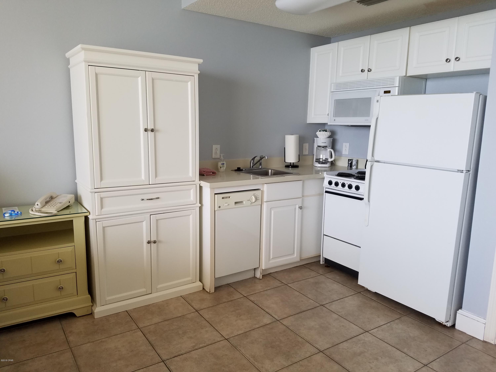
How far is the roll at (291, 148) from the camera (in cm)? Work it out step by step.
Endpoints: (291, 134), (291, 162)
Physical span ≈ 30.1 cm
Span in the image = 162 − 134 = 28 px
Focal length ≈ 370 px
Depth = focal length × physical span ÷ span in the image = 370 × 30.1 ÷ 28 = 397.8 cm
